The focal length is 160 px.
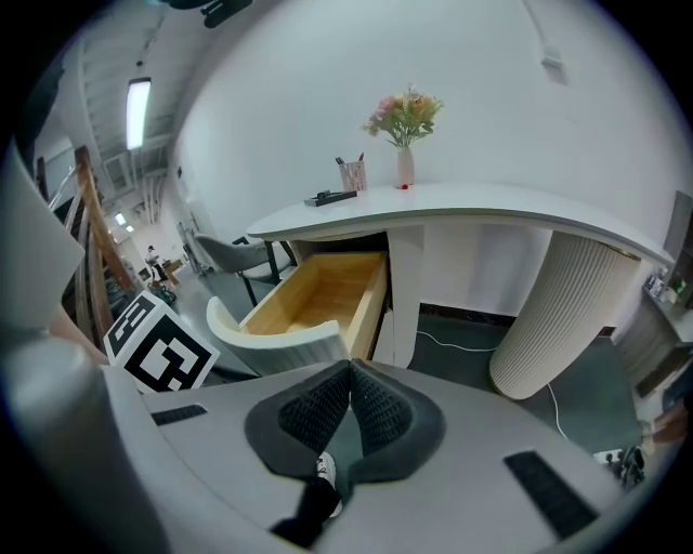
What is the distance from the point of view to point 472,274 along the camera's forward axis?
731 mm

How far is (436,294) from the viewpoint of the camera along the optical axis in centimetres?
89.6

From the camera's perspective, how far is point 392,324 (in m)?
0.470

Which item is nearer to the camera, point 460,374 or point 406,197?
point 406,197

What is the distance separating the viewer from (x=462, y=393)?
57mm

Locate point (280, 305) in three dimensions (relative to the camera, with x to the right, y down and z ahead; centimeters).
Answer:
(-15.6, 6.6, 36.1)

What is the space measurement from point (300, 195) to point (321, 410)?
1121mm

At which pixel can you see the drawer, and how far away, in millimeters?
[325, 287], 500 millimeters

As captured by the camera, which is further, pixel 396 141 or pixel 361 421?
pixel 396 141

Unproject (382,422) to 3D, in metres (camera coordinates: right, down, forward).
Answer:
(0.018, 0.074, 0.067)

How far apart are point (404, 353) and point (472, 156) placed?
0.866 metres

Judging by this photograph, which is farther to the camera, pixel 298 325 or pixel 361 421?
pixel 298 325

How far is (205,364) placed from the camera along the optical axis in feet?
0.331

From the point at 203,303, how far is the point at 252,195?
67.04 inches

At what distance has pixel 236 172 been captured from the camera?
3.670 ft

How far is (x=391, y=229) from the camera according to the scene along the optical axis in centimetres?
31.4

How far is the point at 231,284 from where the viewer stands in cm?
208.4

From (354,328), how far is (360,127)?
867 millimetres
